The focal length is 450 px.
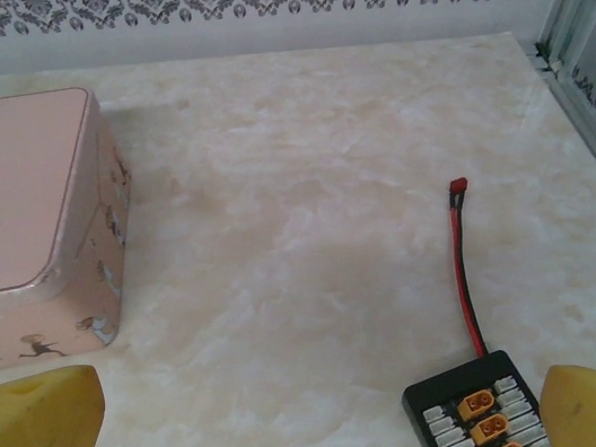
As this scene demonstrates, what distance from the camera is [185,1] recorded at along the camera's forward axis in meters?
0.477

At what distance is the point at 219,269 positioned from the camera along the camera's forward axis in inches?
13.03

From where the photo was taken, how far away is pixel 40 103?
0.328 m

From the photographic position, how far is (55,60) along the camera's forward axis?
520 millimetres

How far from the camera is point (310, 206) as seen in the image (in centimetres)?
36.2

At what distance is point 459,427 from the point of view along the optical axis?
23.5 cm

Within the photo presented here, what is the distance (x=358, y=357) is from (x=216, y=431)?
3.77 inches

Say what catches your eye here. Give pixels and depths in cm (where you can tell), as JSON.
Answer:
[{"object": "black connector board", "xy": [483, 420], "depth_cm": 23.4}, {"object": "red wire", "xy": [461, 273]}]

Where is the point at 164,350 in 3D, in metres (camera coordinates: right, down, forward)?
(-0.087, 0.083, 0.295)

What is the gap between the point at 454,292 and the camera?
0.995ft

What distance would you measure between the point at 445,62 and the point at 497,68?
0.055 meters

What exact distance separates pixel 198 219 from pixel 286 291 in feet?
0.328

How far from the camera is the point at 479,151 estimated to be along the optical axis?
1.268 ft

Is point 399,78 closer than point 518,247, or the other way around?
point 518,247

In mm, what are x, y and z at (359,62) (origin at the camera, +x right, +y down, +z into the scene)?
(68, -177, 483)

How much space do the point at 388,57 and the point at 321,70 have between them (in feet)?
0.258

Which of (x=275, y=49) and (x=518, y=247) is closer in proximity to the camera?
(x=518, y=247)

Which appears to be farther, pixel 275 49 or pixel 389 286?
pixel 275 49
